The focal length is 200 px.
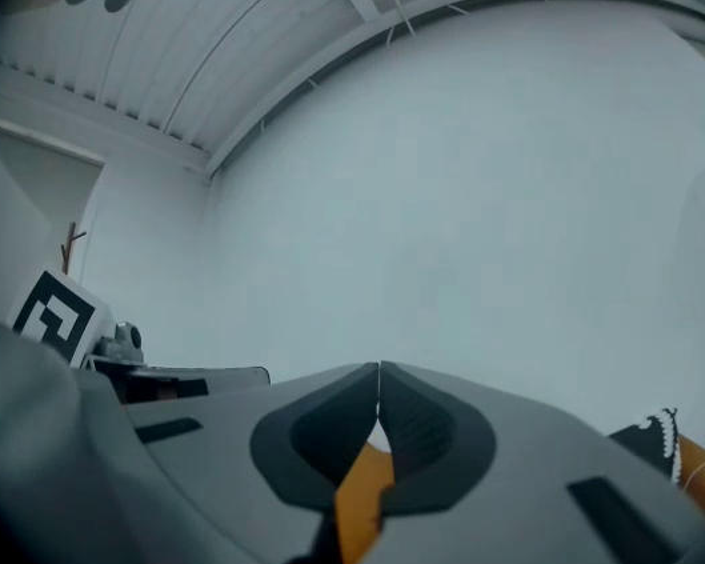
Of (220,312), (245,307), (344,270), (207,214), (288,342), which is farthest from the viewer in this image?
(207,214)

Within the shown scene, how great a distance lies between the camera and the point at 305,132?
3.276 ft

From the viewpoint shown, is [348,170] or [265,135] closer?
[348,170]

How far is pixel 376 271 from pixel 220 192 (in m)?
1.74

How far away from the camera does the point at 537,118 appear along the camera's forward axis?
1.202 ft

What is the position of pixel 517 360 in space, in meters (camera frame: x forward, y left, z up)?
(0.398, -0.408, -0.210)

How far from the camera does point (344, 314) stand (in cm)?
69.6

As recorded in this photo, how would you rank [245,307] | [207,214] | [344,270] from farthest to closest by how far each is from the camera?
1. [207,214]
2. [245,307]
3. [344,270]

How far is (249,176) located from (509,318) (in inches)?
65.74

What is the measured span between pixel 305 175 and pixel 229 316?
3.036ft

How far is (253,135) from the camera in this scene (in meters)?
1.44

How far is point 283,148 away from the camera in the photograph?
1.10 m

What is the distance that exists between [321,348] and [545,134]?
1.06 m

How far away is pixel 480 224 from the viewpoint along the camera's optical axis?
0.48 m

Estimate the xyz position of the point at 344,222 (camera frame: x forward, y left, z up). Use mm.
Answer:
(742, 33, 226)

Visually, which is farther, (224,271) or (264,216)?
(224,271)

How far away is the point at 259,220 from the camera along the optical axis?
1.10 m

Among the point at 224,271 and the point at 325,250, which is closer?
the point at 325,250

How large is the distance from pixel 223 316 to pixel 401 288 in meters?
1.17

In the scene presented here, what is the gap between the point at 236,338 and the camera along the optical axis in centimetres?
108.2

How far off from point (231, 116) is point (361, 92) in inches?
51.00

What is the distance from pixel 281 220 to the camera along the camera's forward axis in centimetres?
96.7

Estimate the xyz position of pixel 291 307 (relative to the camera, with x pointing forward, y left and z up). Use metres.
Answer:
(0.849, 0.260, -0.109)
